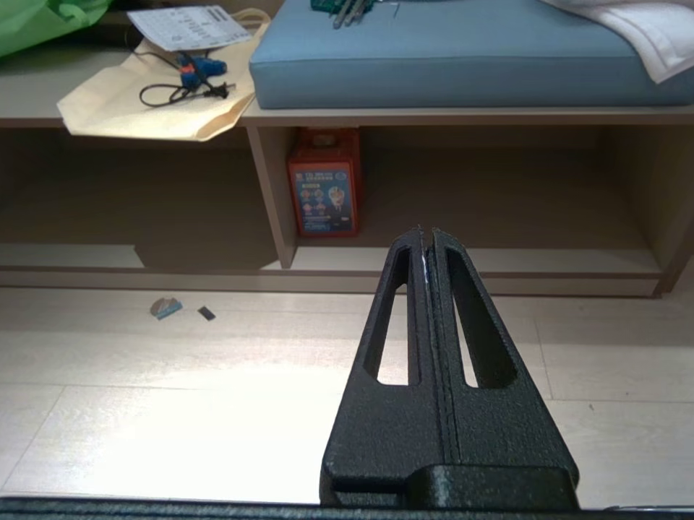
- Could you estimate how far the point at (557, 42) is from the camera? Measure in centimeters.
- Roughly 69.9 cm from the viewpoint.
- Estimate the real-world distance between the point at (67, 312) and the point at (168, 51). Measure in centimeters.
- They're about 60.5 cm apart.
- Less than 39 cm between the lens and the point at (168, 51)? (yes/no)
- No
